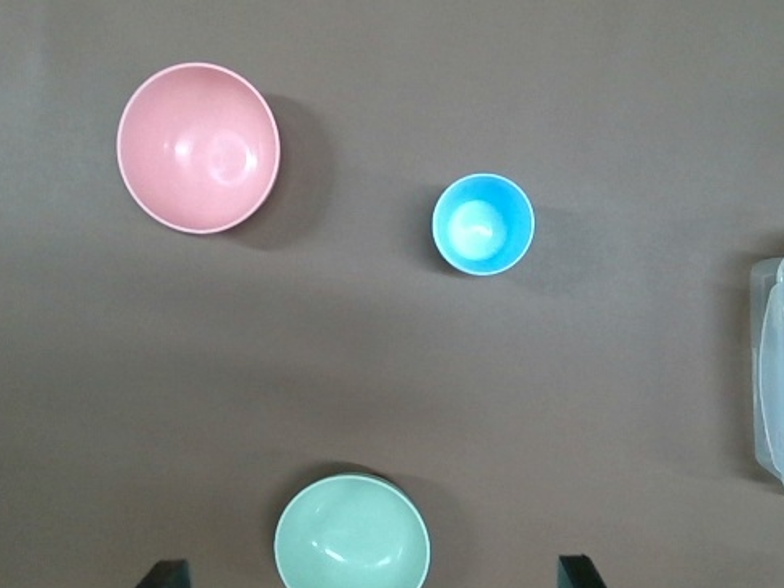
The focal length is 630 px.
Q: left/right distance from the fingertips to the blue bowl at pixel (483,221)
A: Right 7.3 cm.
Q: How far in front of the tool tip does the blue bowl at pixel (483,221) sit along the gripper's axis, ignoring sideways offset?
A: 39.8 cm.
Q: wrist cam says up or down from the gripper axis for the blue bowl at pixel (483,221)?
A: Up.
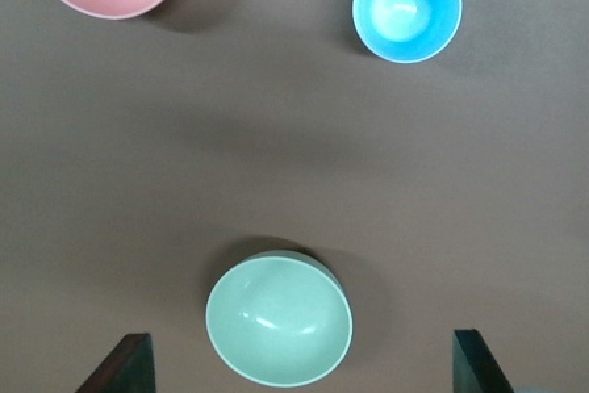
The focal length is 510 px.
Q: left/right distance from the fingertips to the blue bowl at pixel (406,1)
A: Right 7.2 cm.
Q: How far in front of the tool tip does the blue bowl at pixel (406,1) sit along the gripper's axis, ignoring sideways offset?
A: 28.6 cm.
Q: wrist cam says up or down from the gripper axis for the blue bowl at pixel (406,1)?
A: Up.
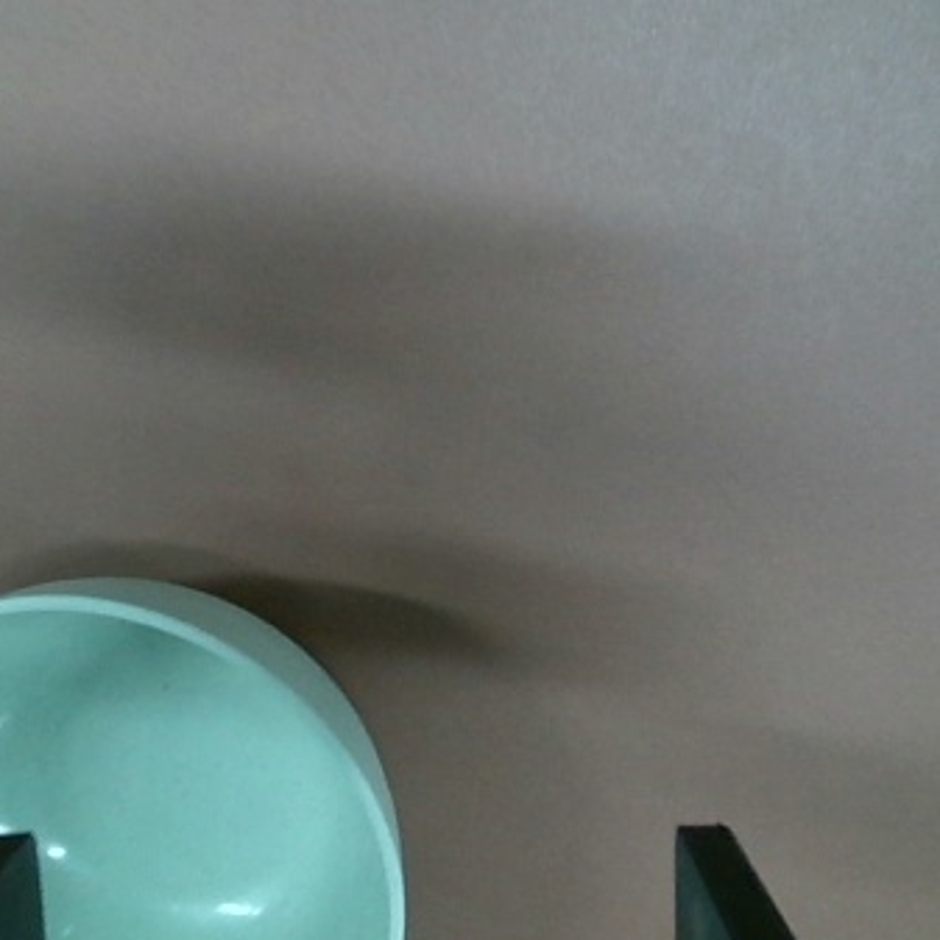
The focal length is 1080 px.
Q: left/right distance from the fingertips to the green bowl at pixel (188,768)
A: Left 5.1 cm.
Q: How far in front of the tool tip does the green bowl sit along the gripper's axis, ignoring sideways offset?
A: 10.9 cm.
